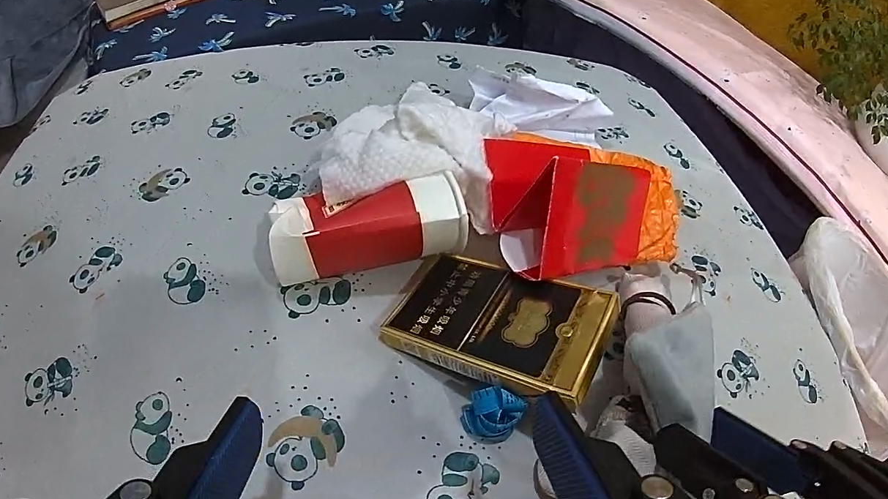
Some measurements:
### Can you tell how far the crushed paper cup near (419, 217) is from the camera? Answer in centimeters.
about 18.5 cm

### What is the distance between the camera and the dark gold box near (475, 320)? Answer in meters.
about 0.188 m

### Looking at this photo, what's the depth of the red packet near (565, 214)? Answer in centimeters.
about 18.2 cm

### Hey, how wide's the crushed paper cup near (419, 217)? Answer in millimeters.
about 32 mm

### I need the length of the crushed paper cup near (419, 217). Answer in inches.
about 3.3 in

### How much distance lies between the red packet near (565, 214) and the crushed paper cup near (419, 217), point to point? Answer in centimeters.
about 6.3 cm

